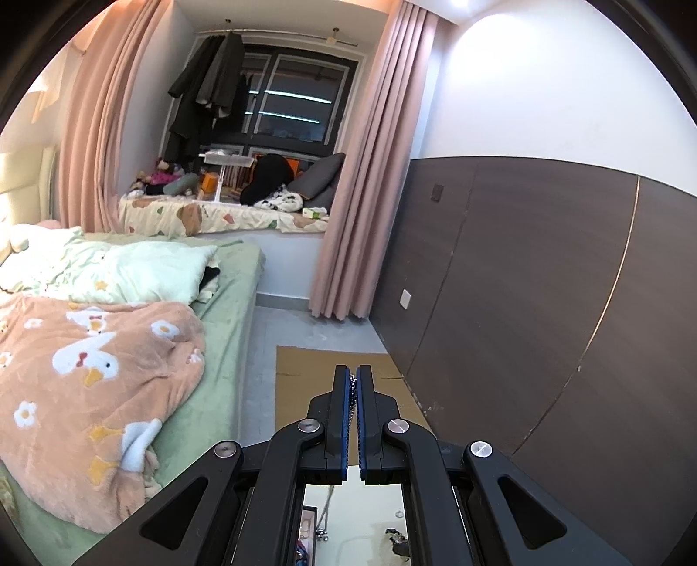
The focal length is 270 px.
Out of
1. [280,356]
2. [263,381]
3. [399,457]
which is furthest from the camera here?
[280,356]

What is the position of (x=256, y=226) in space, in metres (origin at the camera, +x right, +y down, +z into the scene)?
(-0.558, -0.348, 1.549)

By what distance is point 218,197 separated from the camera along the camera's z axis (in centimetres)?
149.8

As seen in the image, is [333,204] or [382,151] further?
[333,204]

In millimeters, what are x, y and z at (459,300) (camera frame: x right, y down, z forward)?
(450, 68, 1023)

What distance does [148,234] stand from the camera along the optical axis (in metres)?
1.35

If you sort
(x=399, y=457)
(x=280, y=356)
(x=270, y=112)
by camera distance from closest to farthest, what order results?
(x=399, y=457)
(x=280, y=356)
(x=270, y=112)

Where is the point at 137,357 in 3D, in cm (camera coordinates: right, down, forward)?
(-42.0, 13.7, 39.6)

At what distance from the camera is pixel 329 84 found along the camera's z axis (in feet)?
7.14

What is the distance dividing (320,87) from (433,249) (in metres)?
2.14

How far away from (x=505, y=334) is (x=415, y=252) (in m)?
0.76

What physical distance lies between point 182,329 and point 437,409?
1.01 metres

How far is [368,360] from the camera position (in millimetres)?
1437

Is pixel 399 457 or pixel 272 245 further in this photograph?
pixel 272 245

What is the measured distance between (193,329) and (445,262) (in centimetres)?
102.1

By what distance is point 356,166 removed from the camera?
54.90 inches

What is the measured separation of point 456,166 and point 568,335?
36.52 inches

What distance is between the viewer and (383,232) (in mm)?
1609

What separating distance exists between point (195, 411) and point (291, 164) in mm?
2150

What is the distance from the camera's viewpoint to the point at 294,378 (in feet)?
3.84

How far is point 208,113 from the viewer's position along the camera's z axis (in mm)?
1589

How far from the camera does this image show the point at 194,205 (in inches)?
55.01
